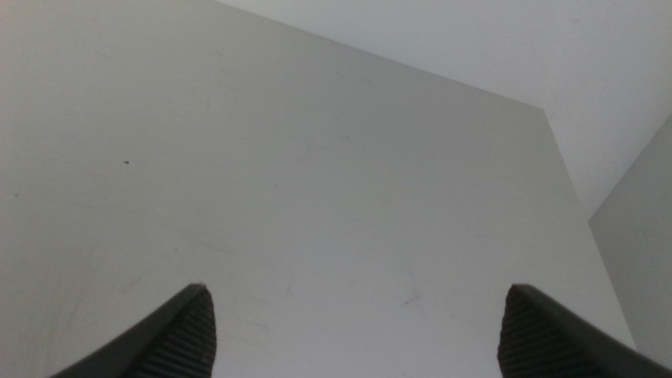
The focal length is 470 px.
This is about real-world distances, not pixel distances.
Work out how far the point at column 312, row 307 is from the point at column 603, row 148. 49.6 cm.
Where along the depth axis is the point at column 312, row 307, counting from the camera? 28.3 cm.
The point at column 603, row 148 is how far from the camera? 60.8 cm.
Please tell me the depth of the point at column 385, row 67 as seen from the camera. 58.9 cm.
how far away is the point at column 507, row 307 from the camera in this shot 11.6 cm.
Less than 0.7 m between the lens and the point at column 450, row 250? Yes.
